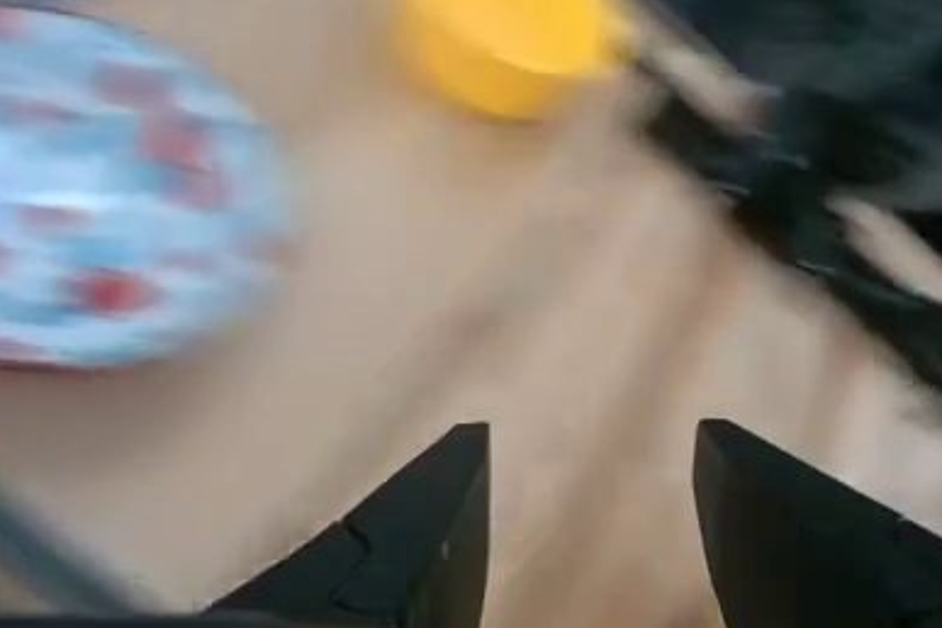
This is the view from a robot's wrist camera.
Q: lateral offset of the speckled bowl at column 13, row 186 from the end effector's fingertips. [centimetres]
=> 17.8 centimetres to the left or so.
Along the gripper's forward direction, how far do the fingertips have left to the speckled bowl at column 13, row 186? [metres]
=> It's 0.156 metres.
